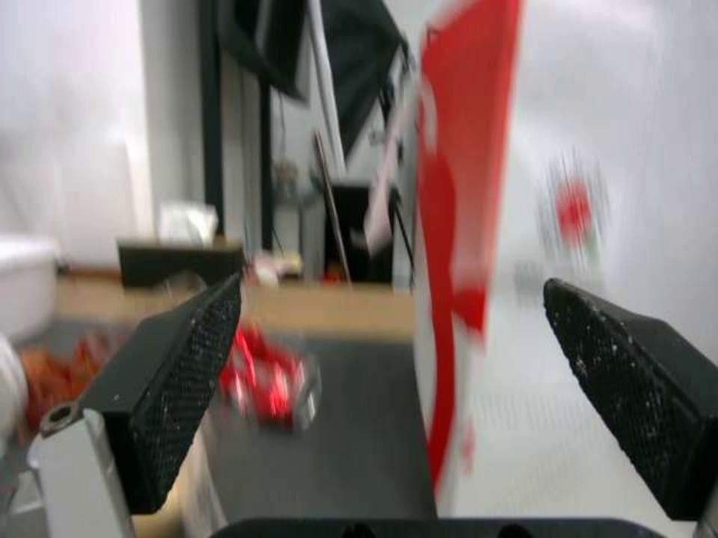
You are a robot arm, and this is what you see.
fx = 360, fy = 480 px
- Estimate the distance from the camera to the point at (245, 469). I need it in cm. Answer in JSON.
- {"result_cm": 36.7}
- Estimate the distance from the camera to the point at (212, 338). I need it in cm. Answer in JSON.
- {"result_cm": 10.2}
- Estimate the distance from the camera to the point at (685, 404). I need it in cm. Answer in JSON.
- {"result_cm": 7.2}
